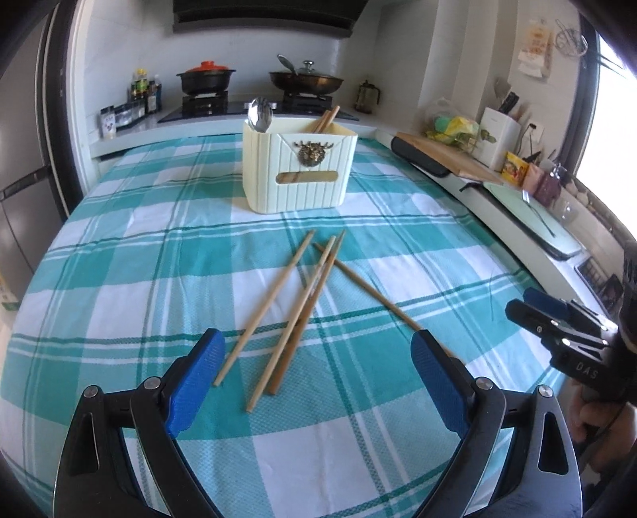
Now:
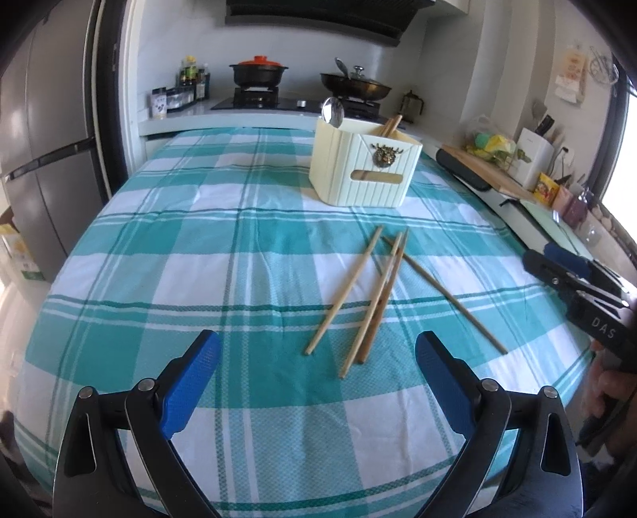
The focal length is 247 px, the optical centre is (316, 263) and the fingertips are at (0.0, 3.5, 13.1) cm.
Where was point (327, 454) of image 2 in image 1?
[237, 489]
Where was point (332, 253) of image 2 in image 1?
[252, 270]
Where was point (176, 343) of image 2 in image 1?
[105, 376]
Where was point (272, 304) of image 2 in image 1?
[184, 333]
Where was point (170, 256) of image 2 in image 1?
[102, 288]
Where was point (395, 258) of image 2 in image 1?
[324, 268]
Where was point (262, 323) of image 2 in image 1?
[174, 354]
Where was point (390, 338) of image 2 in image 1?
[309, 364]
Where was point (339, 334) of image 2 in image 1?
[252, 362]
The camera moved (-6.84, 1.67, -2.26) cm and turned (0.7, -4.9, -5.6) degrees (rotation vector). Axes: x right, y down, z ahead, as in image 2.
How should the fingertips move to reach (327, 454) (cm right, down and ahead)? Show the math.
In image 1: (237, 489)
Lens distortion: too large to triangulate
Depth by eye ≈ 13.7 cm
Right of the camera ≈ 0.8 cm
Down from the camera ≈ 13.6 cm
Offset = (right, down, depth) - fingertips = (0.8, 13.6, 13.7) - (0.0, 3.5, 13.1) = (0.8, 10.1, 0.6) cm
Would closing now pinch that exact spot? no
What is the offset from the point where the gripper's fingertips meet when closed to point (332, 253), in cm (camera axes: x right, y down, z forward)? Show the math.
In image 1: (252, 270)
Lens distortion: small
Without the rotation = (252, 270) rotated by (-0.7, 4.9, 5.6) degrees = (274, 268)
Disparity in x = 274 - 332 = -58 px
Pixels from centre = 274 - 316 = -42 px
Depth = (focal length * move right - pixels from centre * move ahead) / disparity = (247 * (-6.84) - (-42) * (-2.26)) / (-58) = (-1689.48 - 94.92) / (-58) = -1784.4 / (-58) = 30.8 cm
Right of the camera = (x - centre x) * depth / focal length = (332 - 316) * 30.8 / 247 = 2.0 cm
Down from the camera = (y - centre y) * depth / focal length = (253 - 263) * 30.8 / 247 = -1.2 cm
Offset = (right, down, depth) - fingertips = (2.0, -1.2, 30.8) - (0.0, 3.5, 13.1) = (2.0, -4.7, 17.7) cm
Would closing now pinch that exact spot? no
